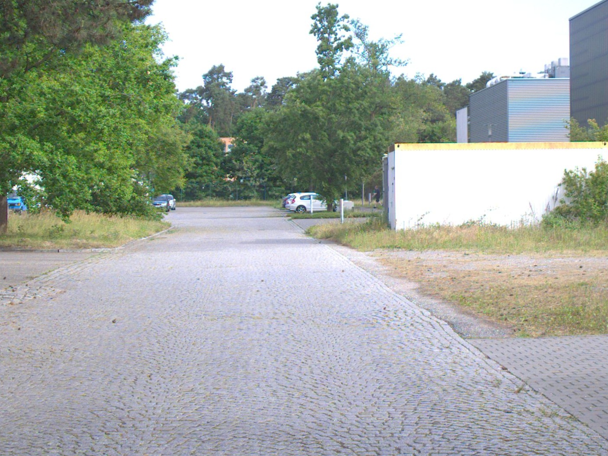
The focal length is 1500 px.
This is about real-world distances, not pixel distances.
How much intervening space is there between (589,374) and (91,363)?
4401mm

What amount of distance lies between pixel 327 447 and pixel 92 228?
3632cm

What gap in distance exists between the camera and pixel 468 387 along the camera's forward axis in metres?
11.7

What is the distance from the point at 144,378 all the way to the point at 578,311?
25.6ft

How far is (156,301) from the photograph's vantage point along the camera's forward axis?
2107 cm

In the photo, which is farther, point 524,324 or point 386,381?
point 524,324

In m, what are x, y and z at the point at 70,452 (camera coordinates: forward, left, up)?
(8.79, 1.37, -1.31)

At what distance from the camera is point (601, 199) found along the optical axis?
41.9 meters

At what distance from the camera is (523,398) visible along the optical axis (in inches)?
440

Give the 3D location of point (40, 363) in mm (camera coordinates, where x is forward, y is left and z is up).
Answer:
(13537, 2383, -1221)

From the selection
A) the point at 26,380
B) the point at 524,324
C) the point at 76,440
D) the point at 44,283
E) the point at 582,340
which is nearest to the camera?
the point at 76,440

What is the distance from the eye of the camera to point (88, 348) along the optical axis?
14.6 metres

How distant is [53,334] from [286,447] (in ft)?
26.0

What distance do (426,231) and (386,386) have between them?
93.8 ft

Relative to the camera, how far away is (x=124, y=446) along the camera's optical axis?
29.6 ft

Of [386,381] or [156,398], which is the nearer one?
[156,398]

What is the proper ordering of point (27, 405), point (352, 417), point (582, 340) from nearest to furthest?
point (352, 417) < point (27, 405) < point (582, 340)

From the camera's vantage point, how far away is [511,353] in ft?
46.7

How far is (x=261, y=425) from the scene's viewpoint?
975 cm

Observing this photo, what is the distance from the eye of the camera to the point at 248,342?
1508 centimetres

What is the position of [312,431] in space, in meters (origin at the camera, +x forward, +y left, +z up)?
(9.46, -0.05, -1.28)

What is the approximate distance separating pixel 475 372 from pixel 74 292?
11841 mm

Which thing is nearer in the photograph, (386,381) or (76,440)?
(76,440)
